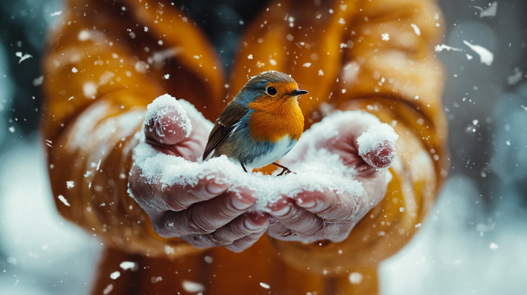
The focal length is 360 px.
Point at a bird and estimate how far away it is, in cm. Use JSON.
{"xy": [260, 122], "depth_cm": 28.4}
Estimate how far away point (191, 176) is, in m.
0.234
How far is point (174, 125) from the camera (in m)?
0.284
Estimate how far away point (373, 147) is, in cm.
29.2
